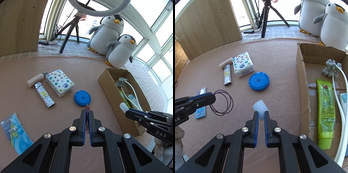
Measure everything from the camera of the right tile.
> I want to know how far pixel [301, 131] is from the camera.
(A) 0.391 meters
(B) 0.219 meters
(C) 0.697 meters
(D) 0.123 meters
D
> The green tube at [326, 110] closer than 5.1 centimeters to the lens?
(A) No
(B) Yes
A
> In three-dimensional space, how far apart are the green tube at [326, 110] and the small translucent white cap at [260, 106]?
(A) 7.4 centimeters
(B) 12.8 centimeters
B
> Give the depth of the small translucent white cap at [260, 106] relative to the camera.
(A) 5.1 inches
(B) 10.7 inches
A
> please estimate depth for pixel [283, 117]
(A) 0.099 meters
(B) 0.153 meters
B
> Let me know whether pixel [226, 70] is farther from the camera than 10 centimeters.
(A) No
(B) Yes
B
